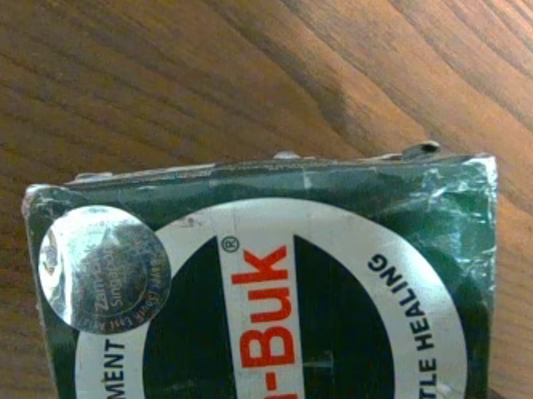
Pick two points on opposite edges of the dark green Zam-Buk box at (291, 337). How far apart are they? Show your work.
Physical size ≈ 5.9 cm
Endpoints: (48, 343), (488, 333)
Size in the image = √((488 - 48)² + (343 - 333)²) = 440 px
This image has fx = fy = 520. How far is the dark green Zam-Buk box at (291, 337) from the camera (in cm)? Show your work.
Depth = focal length × physical size / size in the image = 520 × 5.9 / 440 = 7.0 cm
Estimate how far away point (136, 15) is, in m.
0.115
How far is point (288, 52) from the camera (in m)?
0.138
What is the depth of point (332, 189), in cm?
6.5
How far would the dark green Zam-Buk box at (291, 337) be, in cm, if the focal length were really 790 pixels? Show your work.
Depth = focal length × physical size / size in the image = 790 × 5.9 / 440 = 10.6 cm
